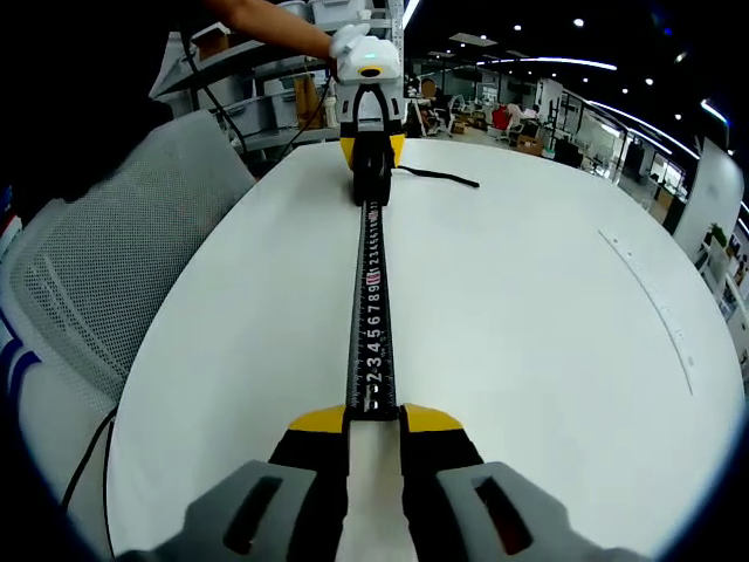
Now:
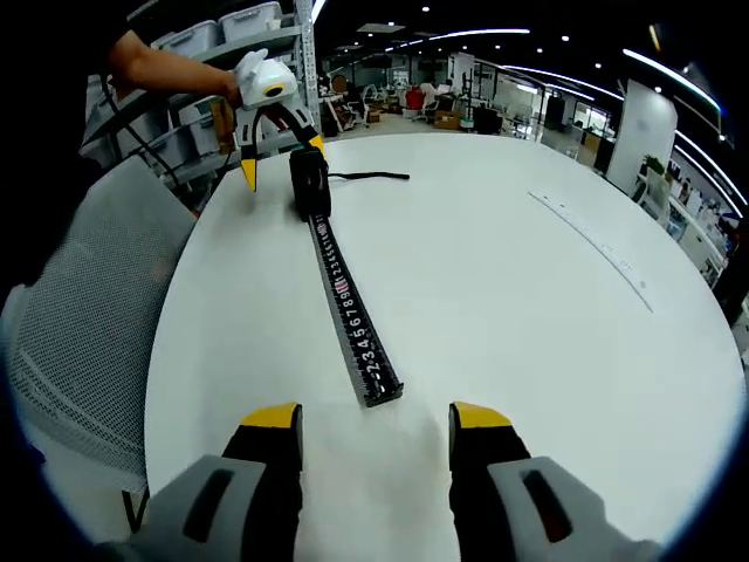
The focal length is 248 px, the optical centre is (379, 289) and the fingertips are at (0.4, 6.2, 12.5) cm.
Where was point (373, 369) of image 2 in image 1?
[373, 378]
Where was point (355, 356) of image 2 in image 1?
[359, 358]
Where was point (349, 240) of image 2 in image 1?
[400, 235]
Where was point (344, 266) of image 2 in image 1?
[383, 258]
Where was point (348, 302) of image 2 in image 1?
[374, 297]
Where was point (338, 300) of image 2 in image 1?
[364, 292]
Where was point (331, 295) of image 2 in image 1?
[359, 285]
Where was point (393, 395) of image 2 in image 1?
[386, 416]
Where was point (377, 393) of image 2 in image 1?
[365, 408]
